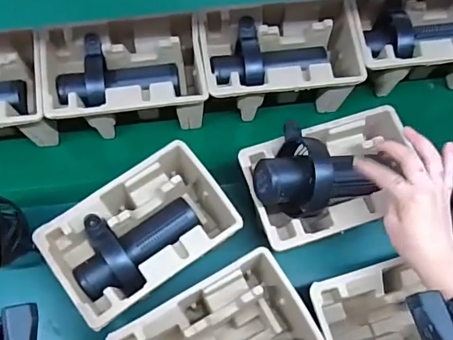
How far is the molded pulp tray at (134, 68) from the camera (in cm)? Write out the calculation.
Edge pixels: (41, 76), (204, 76)
Real span ≈ 24.7 cm
Apparent span = 204 - 41 = 163 px
Focal length ≈ 440 px
Depth = focal length × real span / apparent span = 440 × 24.7 / 163 = 66.7 cm
